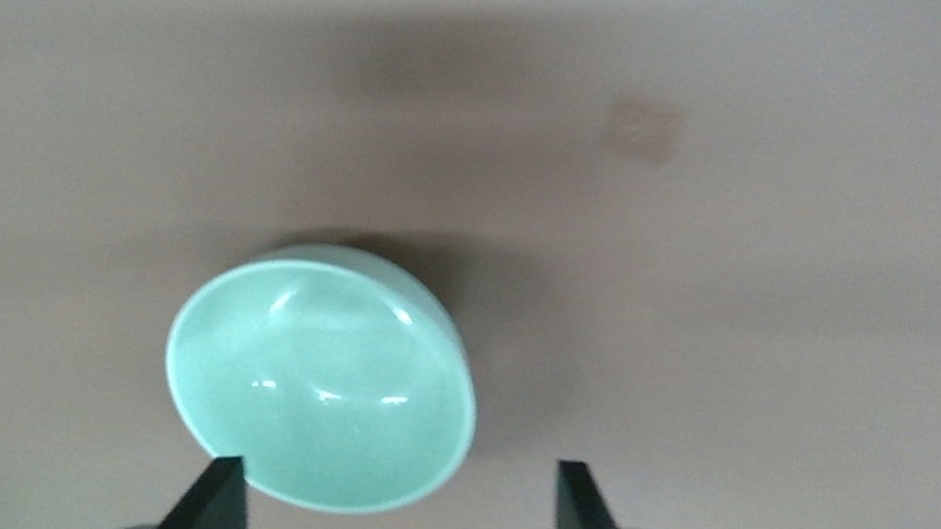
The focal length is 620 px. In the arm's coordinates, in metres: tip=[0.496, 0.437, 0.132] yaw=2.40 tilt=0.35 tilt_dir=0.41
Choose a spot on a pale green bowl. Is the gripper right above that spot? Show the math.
Pale green bowl: pixel (316, 363)
Spot straight below the gripper: (444, 332)
Offset right in the picture: about -0.065 m
Offset up in the picture: about -0.043 m
Picture right, in the arm's axes = (cos(yaw), sin(yaw)) = (cos(2.40), sin(2.40)) = (-0.737, 0.675)
Picture up, in the arm's axes = (-sin(yaw), cos(yaw)) = (-0.675, -0.737)
Move = offset right * picture right + offset up * picture up = -0.065 * (-0.737, 0.675) + (-0.043) * (-0.675, -0.737) = (0.077, -0.012) m
Goal = tip + move = (0.496, 0.437) + (0.077, -0.012) = (0.573, 0.425) m
Length of the move = sqrt(0.077^2 + (-0.012)^2) = 0.078 m
Lined up (within 0.02 m)? 0.078 >= 0.02, so no
